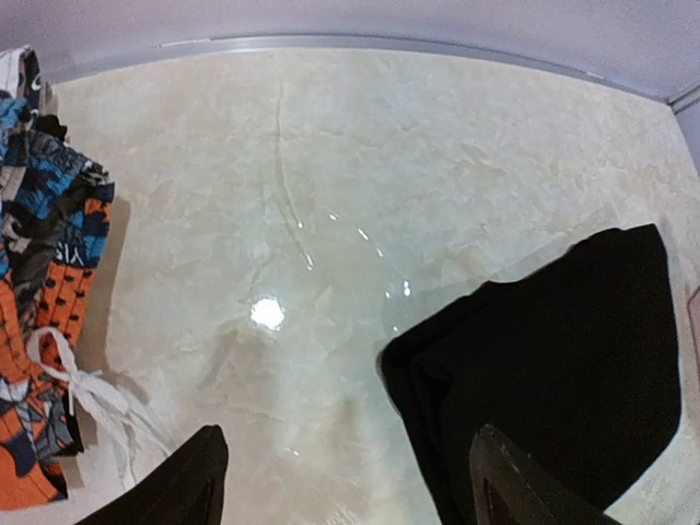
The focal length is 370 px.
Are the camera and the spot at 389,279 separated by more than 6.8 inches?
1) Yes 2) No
1
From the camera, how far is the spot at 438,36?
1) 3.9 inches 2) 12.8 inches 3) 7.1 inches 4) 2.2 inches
2
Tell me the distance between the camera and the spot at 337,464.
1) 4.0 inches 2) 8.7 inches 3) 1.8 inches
2
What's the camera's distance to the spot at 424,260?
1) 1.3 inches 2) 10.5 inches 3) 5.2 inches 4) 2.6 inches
2
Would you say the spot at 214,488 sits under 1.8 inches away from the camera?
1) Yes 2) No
2
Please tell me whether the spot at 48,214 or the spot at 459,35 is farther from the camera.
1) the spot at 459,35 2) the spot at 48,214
1
